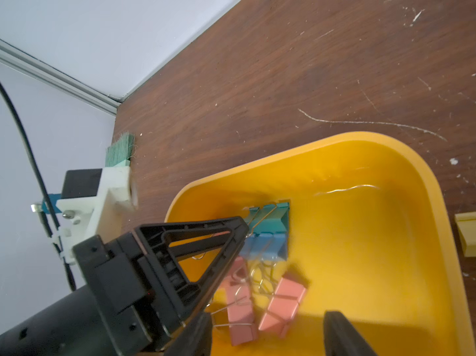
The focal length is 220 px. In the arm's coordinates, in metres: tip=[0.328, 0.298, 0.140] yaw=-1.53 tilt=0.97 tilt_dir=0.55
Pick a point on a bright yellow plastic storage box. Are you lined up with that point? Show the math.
Bright yellow plastic storage box: at (374, 253)
Going straight down, the gripper lands at: (339, 306)
Gap right in the image ≈ 0.033 m
Gap up in the image ≈ 0.039 m
Image right, in the arm's axes = (cos(yaw), sin(yaw)) = (cos(-1.53), sin(-1.53)) = (0.041, -0.999)
Image up, in the arm's axes = (-sin(yaw), cos(yaw)) = (0.999, 0.041)
Move = gap right * image right + gap up * image up = 0.033 * (0.041, -0.999) + 0.039 * (0.999, 0.041) = (0.040, -0.031) m
Goal = tip + move = (0.328, 0.298) + (0.040, -0.031) = (0.368, 0.267) m
Distance to move = sqrt(0.040^2 + (-0.031)^2) = 0.051 m
Lined up (within 0.02 m)? 0.051 >= 0.02, so no
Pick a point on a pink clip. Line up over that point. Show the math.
Pink clip: at (288, 295)
Going straight down, the gripper lands at: (339, 306)
Gap right in the image ≈ -0.041 m
Gap up in the image ≈ 0.007 m
Image right, in the arm's axes = (cos(yaw), sin(yaw)) = (cos(-1.53), sin(-1.53)) = (0.041, -0.999)
Image up, in the arm's axes = (-sin(yaw), cos(yaw)) = (0.999, 0.041)
Move = gap right * image right + gap up * image up = -0.041 * (0.041, -0.999) + 0.007 * (0.999, 0.041) = (0.005, 0.041) m
Goal = tip + move = (0.328, 0.298) + (0.005, 0.041) = (0.333, 0.339) m
Distance to move = sqrt(0.005^2 + 0.041^2) = 0.041 m
Already lined up (within 0.02 m)? 0.041 >= 0.02, so no
